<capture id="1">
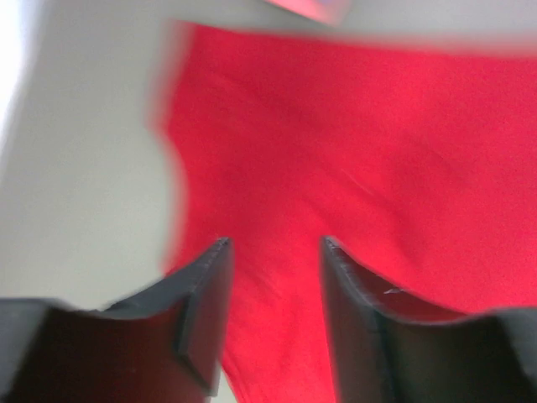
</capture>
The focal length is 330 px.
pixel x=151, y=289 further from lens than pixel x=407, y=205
No.
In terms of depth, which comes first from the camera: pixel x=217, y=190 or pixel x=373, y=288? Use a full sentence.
Weighing pixel x=217, y=190 against pixel x=373, y=288 for camera distance, the nearer is pixel x=373, y=288.
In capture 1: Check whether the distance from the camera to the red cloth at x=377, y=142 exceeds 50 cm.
No.
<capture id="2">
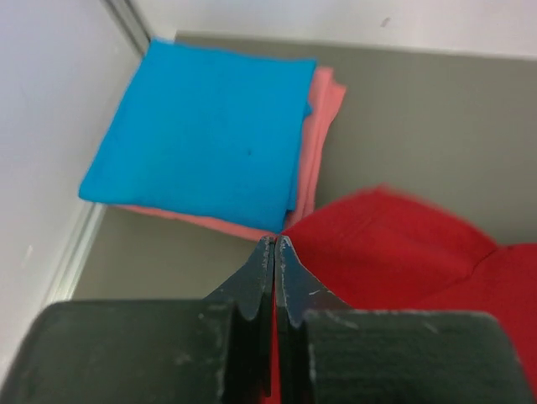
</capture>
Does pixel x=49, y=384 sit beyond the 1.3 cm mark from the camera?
Yes.
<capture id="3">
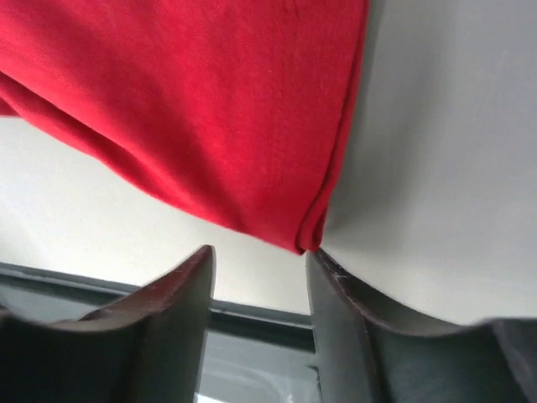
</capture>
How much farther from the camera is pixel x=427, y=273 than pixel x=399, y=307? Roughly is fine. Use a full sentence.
Along the optical axis, pixel x=427, y=273 is offset behind pixel x=399, y=307 by 7 cm.
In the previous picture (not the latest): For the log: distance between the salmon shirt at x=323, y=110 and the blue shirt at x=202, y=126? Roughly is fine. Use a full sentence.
The distance of the salmon shirt at x=323, y=110 from the blue shirt at x=202, y=126 is about 14 cm.
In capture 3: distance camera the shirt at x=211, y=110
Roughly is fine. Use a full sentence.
In camera coordinates, the shirt at x=211, y=110 has a depth of 12 cm.
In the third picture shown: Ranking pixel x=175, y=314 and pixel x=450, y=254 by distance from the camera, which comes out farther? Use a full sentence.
Between pixel x=175, y=314 and pixel x=450, y=254, the more distant from the lens is pixel x=450, y=254.
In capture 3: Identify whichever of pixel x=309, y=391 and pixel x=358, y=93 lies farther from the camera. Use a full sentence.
Checking pixel x=309, y=391 against pixel x=358, y=93, the farther from the camera turns out to be pixel x=309, y=391.
